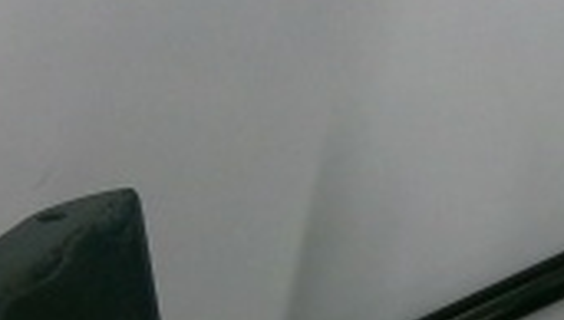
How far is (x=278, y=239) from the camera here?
0.128m

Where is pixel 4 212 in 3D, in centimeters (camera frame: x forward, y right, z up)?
(13.7, -4.7, -1.0)

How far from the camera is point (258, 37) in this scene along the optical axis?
132 millimetres

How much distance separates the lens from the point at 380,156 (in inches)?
4.97

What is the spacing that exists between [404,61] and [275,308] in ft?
0.160

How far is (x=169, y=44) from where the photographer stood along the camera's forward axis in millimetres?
135

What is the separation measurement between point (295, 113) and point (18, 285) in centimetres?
6.9

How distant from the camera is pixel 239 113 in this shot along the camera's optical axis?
0.431 ft

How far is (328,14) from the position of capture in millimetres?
130

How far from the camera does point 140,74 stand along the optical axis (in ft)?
0.443

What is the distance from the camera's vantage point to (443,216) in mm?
123

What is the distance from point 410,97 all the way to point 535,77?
0.074 ft

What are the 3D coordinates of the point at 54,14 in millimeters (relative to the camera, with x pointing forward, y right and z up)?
(139, -38, 24)

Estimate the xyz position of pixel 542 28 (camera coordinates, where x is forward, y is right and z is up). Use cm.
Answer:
(12.3, 4.6, 2.4)

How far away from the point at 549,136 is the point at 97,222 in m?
0.078

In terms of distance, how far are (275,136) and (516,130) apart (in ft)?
0.138

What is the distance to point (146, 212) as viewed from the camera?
0.434 feet
